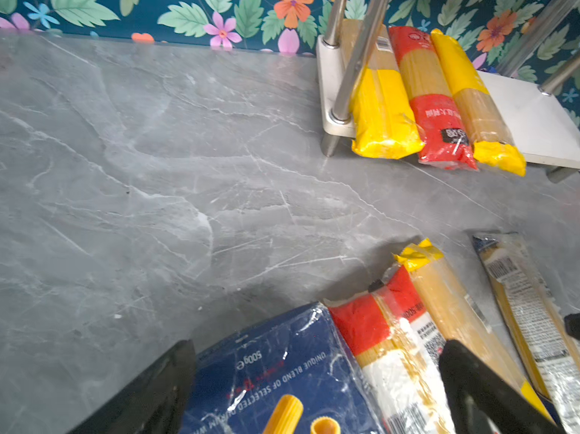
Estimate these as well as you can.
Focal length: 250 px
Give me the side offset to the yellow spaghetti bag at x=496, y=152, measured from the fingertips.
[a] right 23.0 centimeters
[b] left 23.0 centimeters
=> a
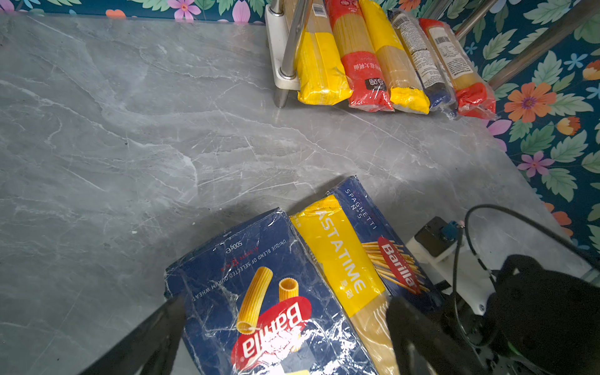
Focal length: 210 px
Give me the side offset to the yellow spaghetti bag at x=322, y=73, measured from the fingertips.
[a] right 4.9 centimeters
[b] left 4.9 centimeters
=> a
